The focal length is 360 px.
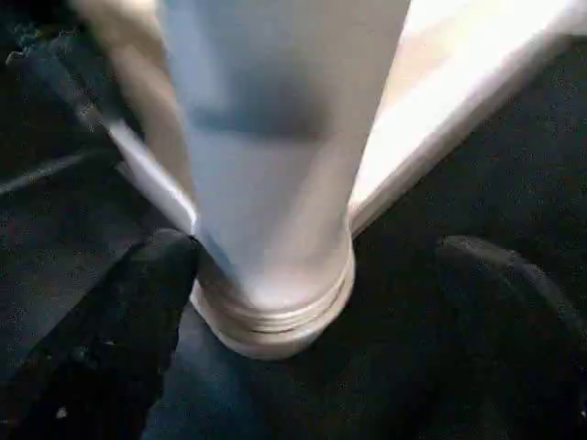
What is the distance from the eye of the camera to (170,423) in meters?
0.150

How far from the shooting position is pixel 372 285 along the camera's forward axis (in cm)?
18.5

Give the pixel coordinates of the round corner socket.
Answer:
(275,317)

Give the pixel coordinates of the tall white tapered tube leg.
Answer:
[275, 156]

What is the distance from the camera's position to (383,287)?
0.606ft
